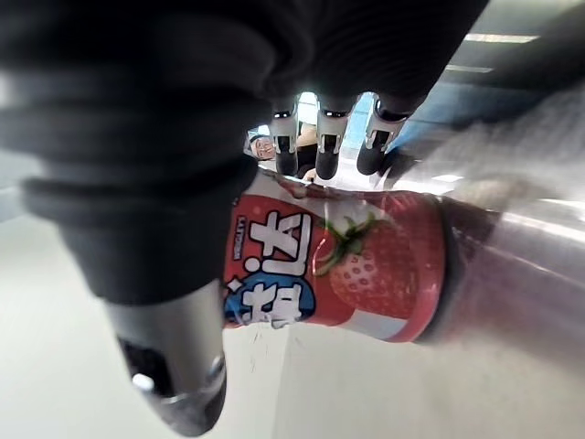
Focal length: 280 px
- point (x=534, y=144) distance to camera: 86 mm
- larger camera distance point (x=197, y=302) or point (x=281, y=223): Point (x=281, y=223)
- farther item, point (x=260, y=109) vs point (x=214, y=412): Point (x=214, y=412)
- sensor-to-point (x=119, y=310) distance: 62 mm
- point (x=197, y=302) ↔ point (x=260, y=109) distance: 46 mm
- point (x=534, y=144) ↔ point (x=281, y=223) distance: 84 mm
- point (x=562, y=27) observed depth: 80 mm
